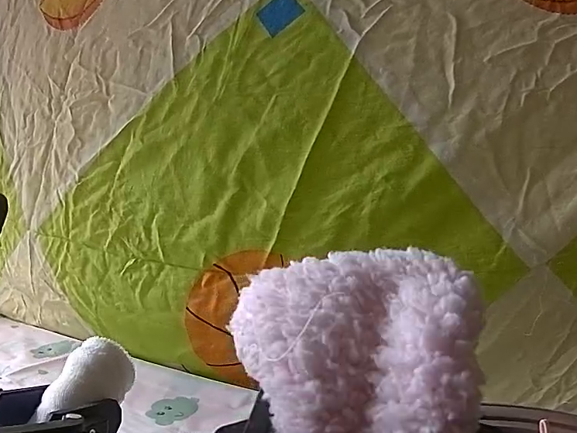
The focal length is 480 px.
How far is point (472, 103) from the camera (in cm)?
38.1
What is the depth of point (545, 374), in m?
0.42
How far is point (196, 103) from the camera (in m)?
0.43
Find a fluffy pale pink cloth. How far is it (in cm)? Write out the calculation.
Pixel: (356, 346)
Endpoints: (268, 399), (479, 394)
Size in pixels = sqrt((479 - 268)^2 + (399 - 394)^2) = 211 px
True size: about 4.6 cm
Depth = focal length * true size / size in pixels = 480 * 4.6 / 211 = 10.5 cm
